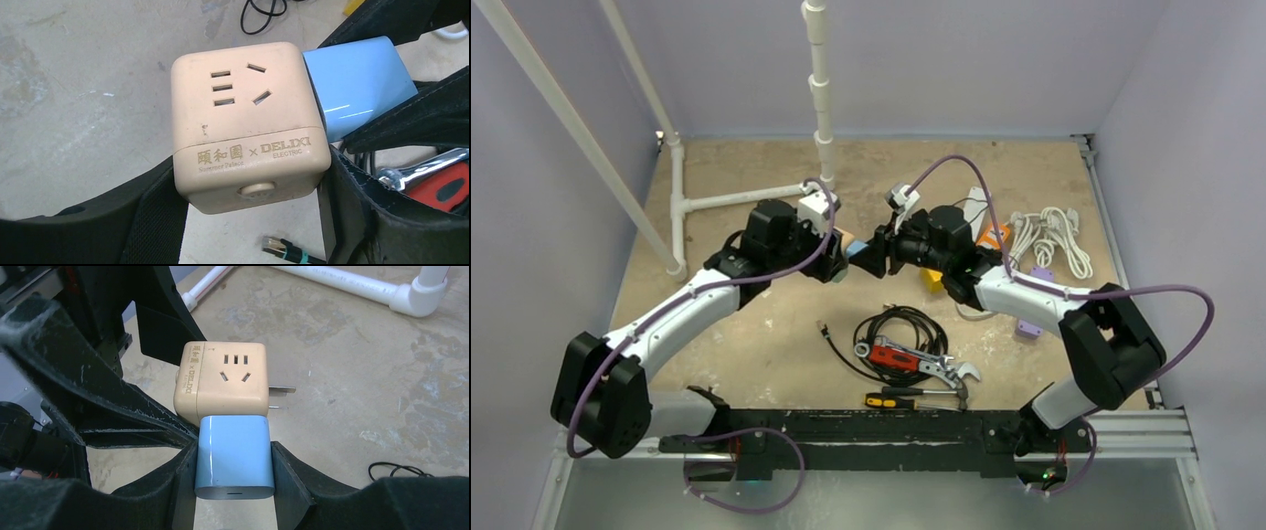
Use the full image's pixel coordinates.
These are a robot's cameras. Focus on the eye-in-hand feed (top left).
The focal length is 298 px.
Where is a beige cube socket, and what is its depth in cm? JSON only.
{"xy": [244, 118], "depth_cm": 10.7}
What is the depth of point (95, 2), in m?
0.281
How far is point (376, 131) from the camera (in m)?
0.116
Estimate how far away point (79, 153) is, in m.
0.259
